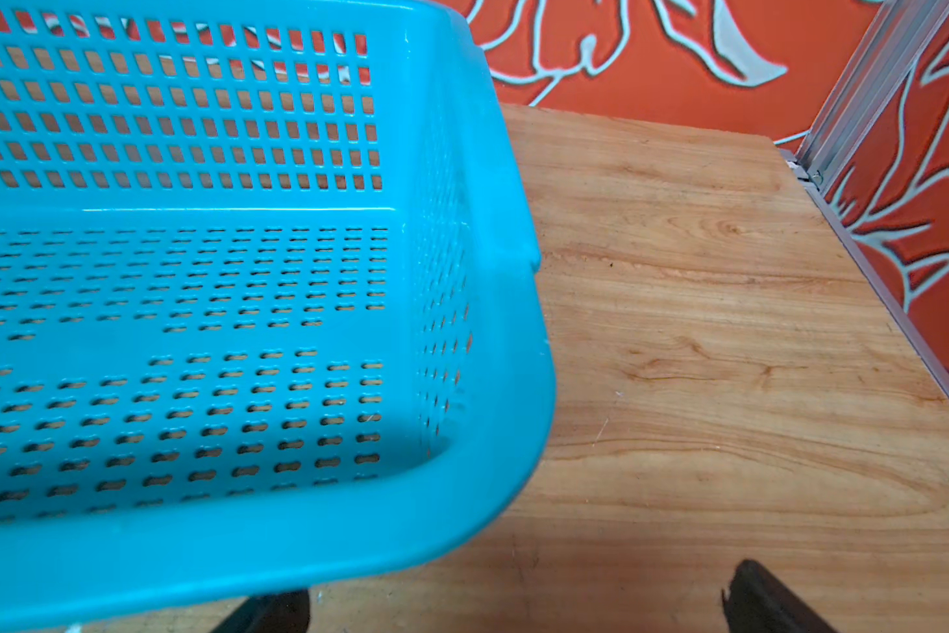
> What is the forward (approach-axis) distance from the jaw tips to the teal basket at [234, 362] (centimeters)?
10.4 cm
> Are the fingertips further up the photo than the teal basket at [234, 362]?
No
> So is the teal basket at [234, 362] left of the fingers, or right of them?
Left
